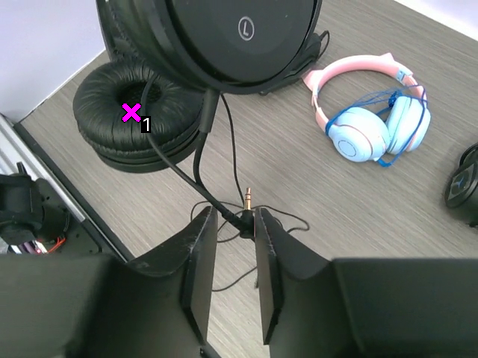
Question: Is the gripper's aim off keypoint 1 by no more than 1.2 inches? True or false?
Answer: false

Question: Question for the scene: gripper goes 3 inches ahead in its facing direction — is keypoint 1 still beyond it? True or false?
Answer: false

